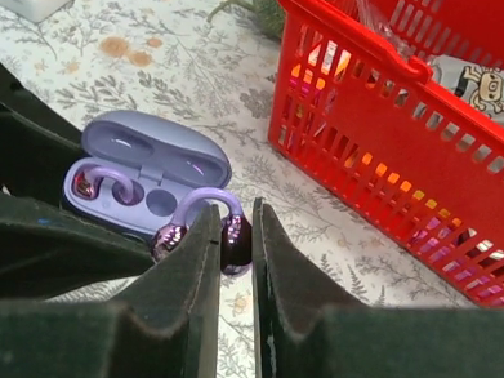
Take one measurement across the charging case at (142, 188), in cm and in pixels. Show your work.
Real size ~ 4.7 cm
Edge pixels: (126, 232), (169, 122)
Size in pixels = sqrt((169 - 126)**2 + (232 - 122)**2) = 118 px
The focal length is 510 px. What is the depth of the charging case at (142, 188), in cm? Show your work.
Depth = focal length * real size / size in pixels = 510 * 4.7 / 118 = 20.3 cm
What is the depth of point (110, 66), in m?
0.668
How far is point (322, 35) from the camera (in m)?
0.450
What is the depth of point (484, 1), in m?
0.632
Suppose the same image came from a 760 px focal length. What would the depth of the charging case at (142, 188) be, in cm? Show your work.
Depth = focal length * real size / size in pixels = 760 * 4.7 / 118 = 30.3 cm
